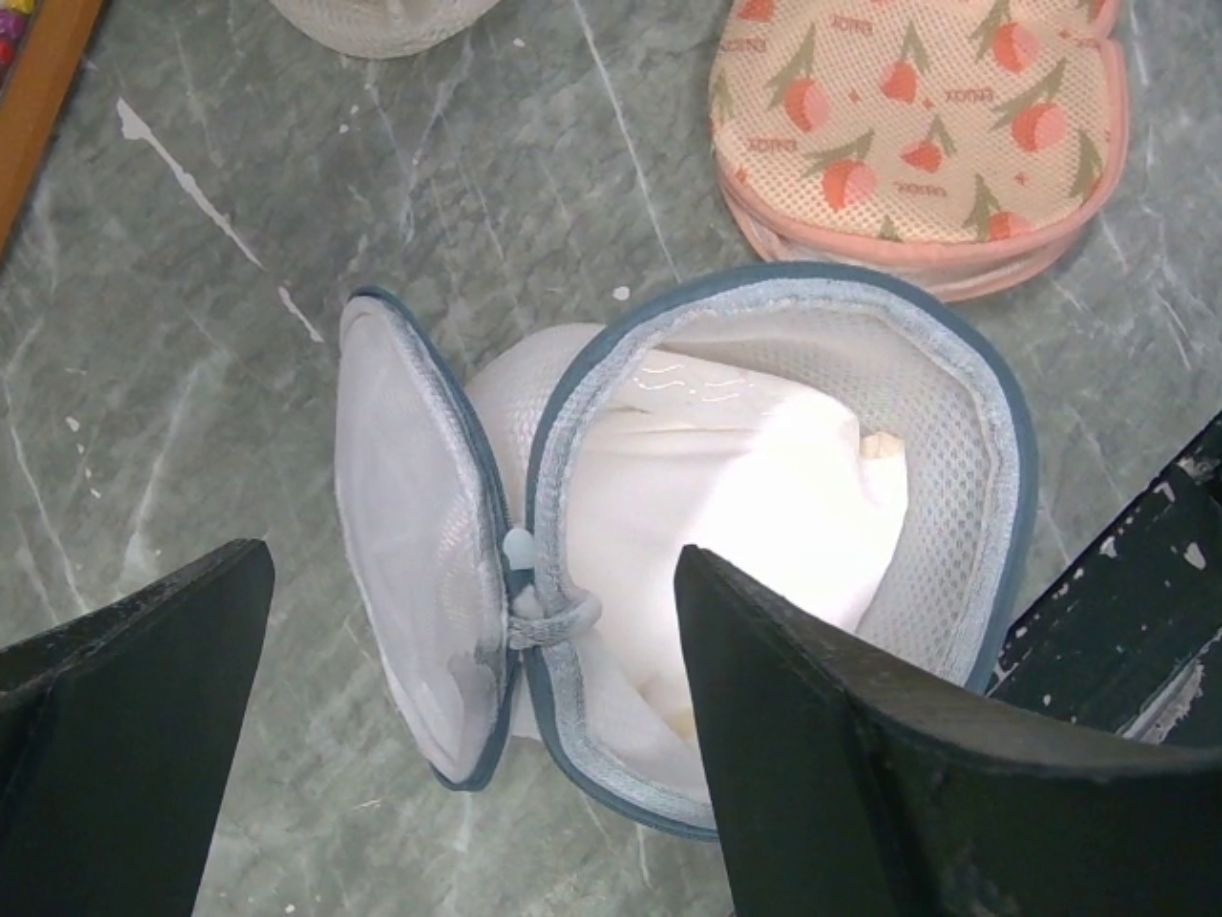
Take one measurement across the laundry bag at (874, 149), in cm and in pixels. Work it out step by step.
Actual size ≈ 18.4 cm
Endpoints: (715, 149), (1125, 149)
Size in the image = 1125 - 715 = 410 px
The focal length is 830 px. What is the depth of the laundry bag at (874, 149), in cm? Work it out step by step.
Distance from the camera = focal length · actual size / size in the image = 830 · 18.4 / 410 = 37.2 cm
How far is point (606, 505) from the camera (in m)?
0.30
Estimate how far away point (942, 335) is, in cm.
23.9
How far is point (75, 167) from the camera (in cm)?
35.5
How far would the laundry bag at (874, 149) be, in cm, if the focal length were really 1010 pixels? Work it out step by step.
Distance from the camera = focal length · actual size / size in the image = 1010 · 18.4 / 410 = 45.3 cm
